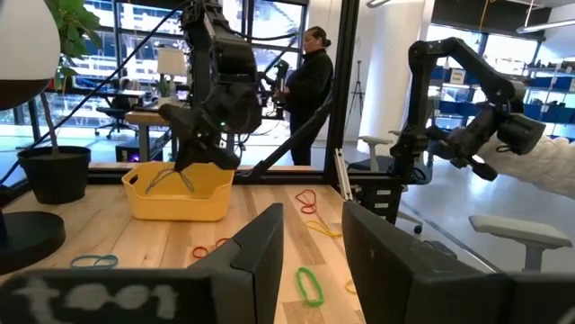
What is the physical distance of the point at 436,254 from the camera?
0.067 metres

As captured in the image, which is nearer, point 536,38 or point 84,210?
point 84,210

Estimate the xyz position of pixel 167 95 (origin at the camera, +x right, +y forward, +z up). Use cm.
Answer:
(-99.7, 236.8, 56.6)

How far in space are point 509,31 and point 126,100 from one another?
605.3 cm

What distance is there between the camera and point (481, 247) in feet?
7.760

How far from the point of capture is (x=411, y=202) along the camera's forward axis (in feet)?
10.420

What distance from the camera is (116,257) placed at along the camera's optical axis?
438 mm

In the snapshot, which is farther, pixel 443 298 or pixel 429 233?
pixel 429 233

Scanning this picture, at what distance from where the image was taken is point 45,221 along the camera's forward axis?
47.1 centimetres

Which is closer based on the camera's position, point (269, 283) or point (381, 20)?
point (269, 283)

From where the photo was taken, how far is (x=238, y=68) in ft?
1.676

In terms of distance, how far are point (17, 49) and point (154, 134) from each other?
2.483 metres

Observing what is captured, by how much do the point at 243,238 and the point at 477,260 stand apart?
2651 mm

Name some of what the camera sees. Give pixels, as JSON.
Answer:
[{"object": "person", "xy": [309, 81]}, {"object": "bin", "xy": [178, 195]}]

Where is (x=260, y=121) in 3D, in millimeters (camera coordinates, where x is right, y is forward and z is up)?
(-50, 507, 75)

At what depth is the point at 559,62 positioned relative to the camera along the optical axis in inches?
182.05

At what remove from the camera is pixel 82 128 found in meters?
3.964

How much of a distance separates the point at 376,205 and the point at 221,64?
63.2cm
